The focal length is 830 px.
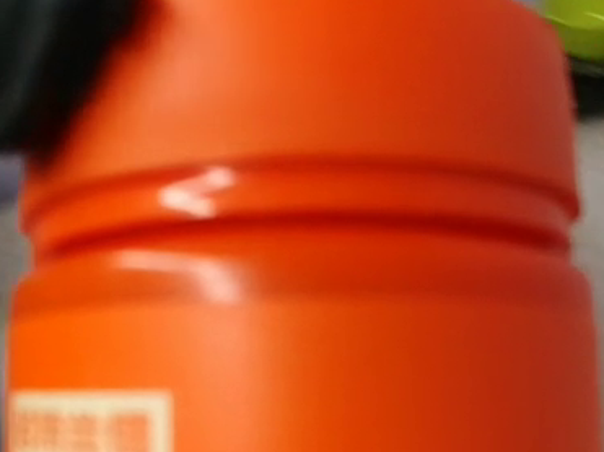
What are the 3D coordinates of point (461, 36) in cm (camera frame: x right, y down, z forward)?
(1.1, -1.3, 5.8)

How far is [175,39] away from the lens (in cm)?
5.5

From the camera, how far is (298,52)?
0.176 ft

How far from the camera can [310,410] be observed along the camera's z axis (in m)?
0.048

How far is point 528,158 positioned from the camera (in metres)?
0.059

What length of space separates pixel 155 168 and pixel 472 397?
0.025 metres

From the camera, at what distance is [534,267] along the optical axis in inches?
2.21

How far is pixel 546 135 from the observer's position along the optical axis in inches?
2.43

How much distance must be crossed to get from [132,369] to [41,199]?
0.018 m

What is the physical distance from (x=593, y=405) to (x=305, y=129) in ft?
0.100

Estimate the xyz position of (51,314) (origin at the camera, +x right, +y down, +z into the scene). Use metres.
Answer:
(-0.018, 0.006, 0.058)

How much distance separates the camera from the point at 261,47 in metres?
0.054

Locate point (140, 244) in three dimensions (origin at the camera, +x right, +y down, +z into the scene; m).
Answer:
(-0.011, 0.001, 0.055)

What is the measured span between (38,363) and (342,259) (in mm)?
24

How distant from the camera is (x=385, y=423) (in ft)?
0.157

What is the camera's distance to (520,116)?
0.059 meters
